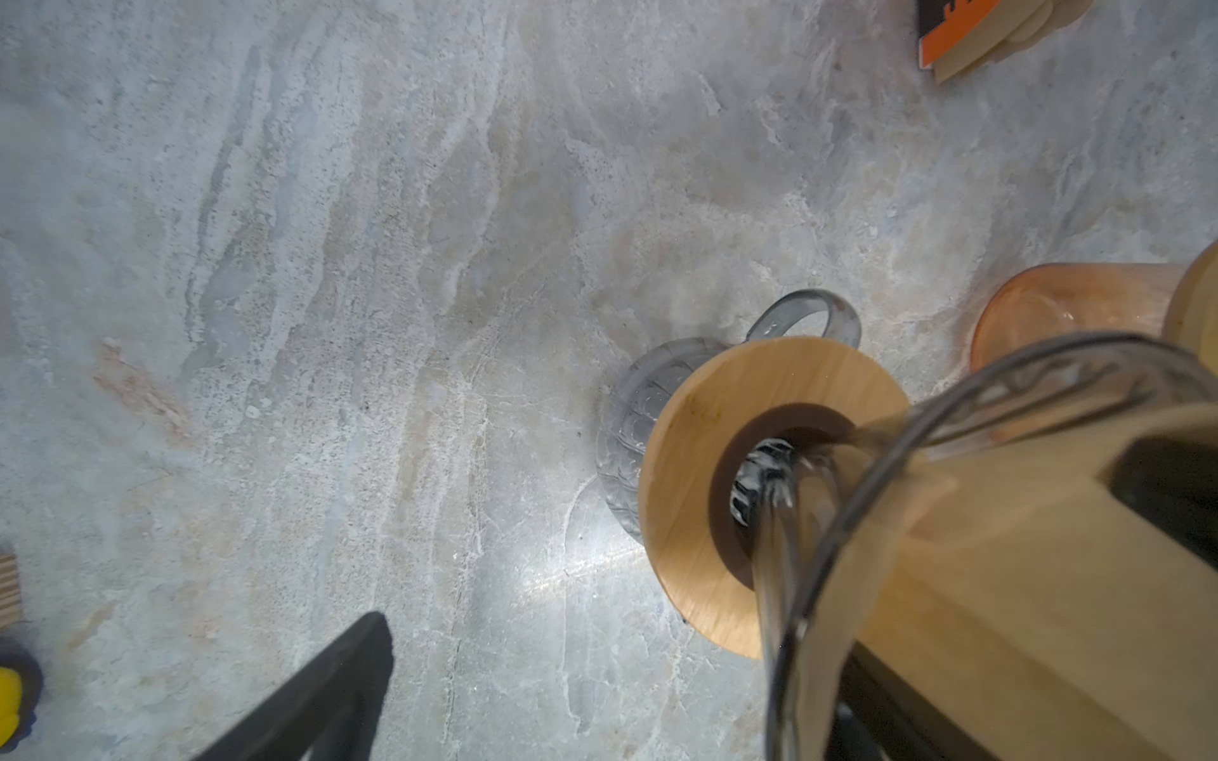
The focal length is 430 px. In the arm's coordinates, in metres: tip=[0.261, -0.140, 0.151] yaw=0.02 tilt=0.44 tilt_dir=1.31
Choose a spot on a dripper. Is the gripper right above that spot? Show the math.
Dripper: pixel (686, 461)
Going straight down, the gripper lands at: (560, 477)
Error right in the image ~ 0.033 m
Error up in the image ~ 0.028 m
Image right, in the arm's axes = (cos(yaw), sin(yaw)) = (cos(0.02), sin(0.02)) = (1.000, 0.020)
Image up, in the arm's axes = (-sin(yaw), cos(yaw)) = (-0.020, 1.000)
Move = error right * image right + error up * image up = 0.033 * (1.000, 0.020) + 0.028 * (-0.020, 1.000) = (0.032, 0.029) m
Goal = tip + move = (0.261, -0.140) + (0.032, 0.029) = (0.293, -0.111) m
Distance to move = sqrt(0.032**2 + 0.029**2) = 0.043 m
Lined up (within 0.02 m)? 0.043 >= 0.02, so no
